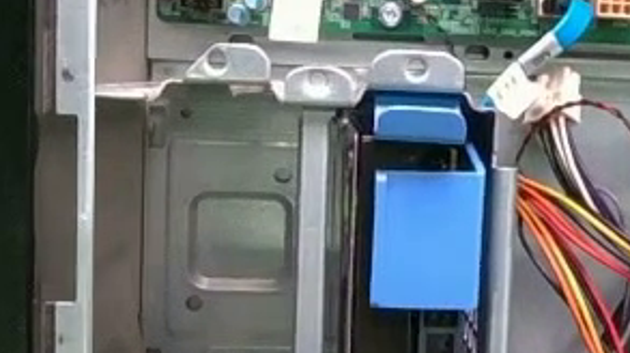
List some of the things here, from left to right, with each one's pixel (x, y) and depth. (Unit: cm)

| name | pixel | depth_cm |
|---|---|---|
| blue drive latch | [428, 207] | 15.9 |
| blue plastic clip | [433, 119] | 15.3 |
| white cable connector | [560, 89] | 29.9 |

